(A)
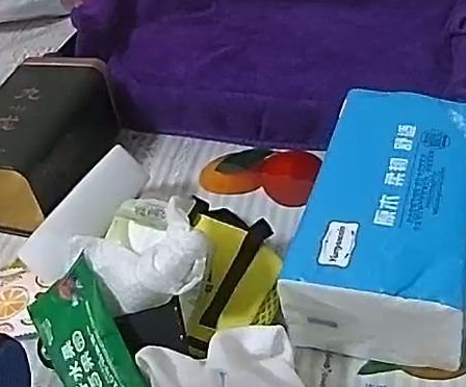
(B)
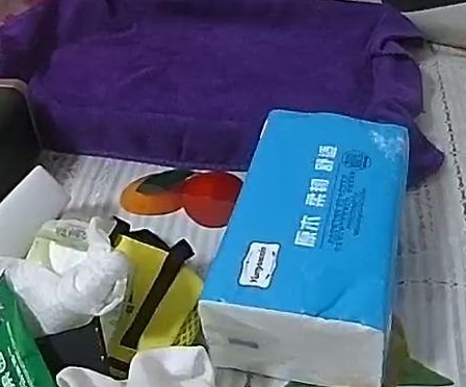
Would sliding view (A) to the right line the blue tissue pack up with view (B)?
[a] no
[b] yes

[a]

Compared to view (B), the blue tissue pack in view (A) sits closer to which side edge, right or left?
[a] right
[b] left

[a]

